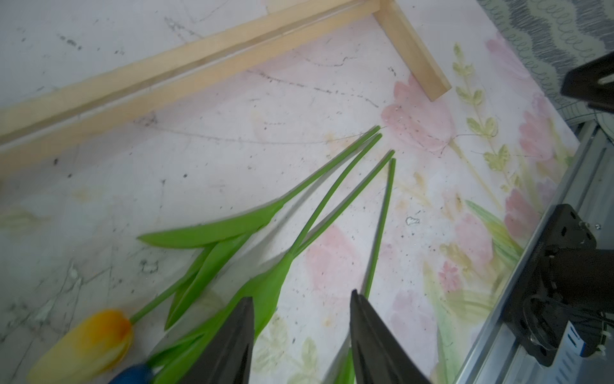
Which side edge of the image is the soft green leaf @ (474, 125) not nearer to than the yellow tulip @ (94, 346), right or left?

left

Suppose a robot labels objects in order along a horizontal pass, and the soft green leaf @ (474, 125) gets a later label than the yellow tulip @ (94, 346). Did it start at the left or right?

left

